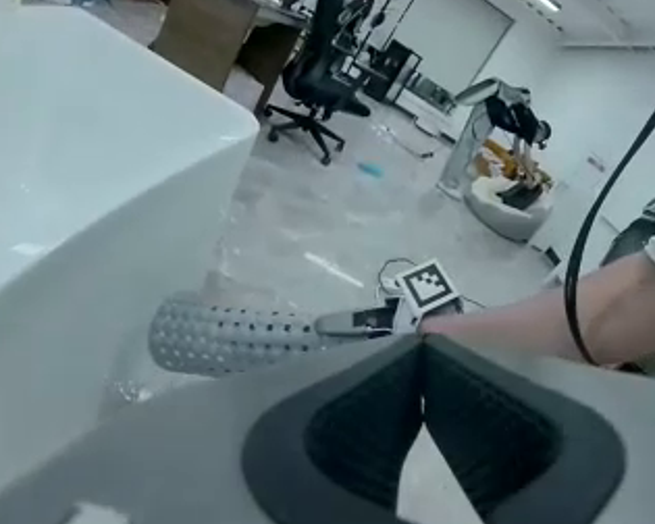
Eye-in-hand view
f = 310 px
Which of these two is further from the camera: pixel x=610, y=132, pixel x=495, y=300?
Pixel x=610, y=132
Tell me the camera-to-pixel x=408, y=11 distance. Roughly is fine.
Around 3.7 meters
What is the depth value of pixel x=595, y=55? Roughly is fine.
Around 2.7 meters
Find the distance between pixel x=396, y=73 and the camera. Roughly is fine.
Around 4.4 meters
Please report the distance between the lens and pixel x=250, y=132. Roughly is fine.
Around 0.7 meters
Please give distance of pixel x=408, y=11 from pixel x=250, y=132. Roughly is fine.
Around 4.9 meters
